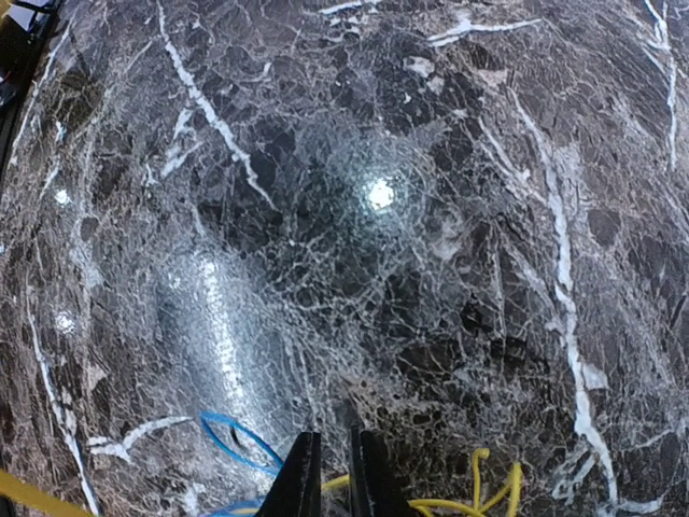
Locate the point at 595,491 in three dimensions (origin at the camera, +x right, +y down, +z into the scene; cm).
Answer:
(9.6, 8.6, 9.3)

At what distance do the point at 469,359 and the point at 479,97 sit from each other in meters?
0.113

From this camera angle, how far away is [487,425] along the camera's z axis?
0.112 m

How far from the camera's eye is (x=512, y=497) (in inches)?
4.01

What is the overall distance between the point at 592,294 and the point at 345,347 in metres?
0.096

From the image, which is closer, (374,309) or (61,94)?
(374,309)

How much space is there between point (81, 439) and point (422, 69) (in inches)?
10.04

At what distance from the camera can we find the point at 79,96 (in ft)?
0.756

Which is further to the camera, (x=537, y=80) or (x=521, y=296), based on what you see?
(x=537, y=80)

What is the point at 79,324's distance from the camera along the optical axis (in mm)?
164

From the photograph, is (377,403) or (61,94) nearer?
(377,403)

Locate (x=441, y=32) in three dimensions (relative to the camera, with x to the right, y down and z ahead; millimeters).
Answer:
(56, -119, 163)

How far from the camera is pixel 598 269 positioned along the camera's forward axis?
11.7cm

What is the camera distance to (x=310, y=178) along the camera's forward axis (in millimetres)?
154

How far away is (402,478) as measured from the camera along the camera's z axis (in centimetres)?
11.3

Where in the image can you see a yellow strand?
(335, 485)

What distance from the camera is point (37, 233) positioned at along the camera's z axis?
7.69 inches

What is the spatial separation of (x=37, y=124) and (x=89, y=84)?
71 millimetres
